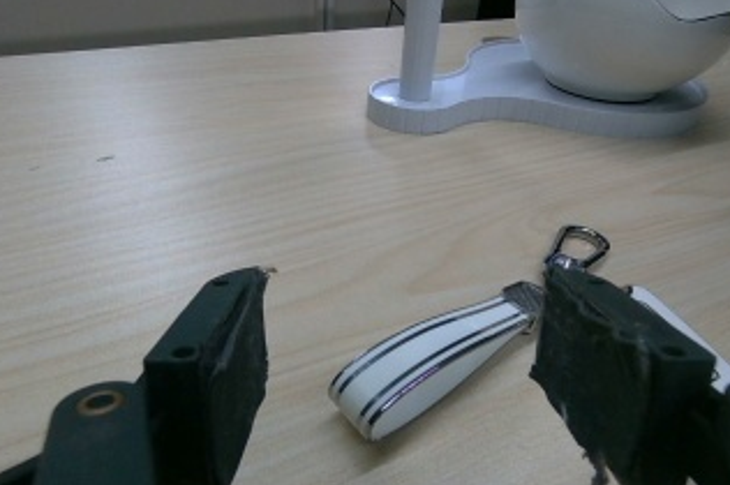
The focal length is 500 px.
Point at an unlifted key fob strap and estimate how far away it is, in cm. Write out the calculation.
Pixel: (440, 359)
Endpoints: (423, 322), (460, 381)
Size in pixels = sqrt((460 - 423)^2 + (381 - 322)^2) = 70 px
True size ≈ 2.1 cm
Depth = focal length * true size / size in pixels = 500 * 2.1 / 70 = 15.0 cm
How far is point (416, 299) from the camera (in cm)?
19.0
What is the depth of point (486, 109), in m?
0.314
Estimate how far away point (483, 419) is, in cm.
15.1
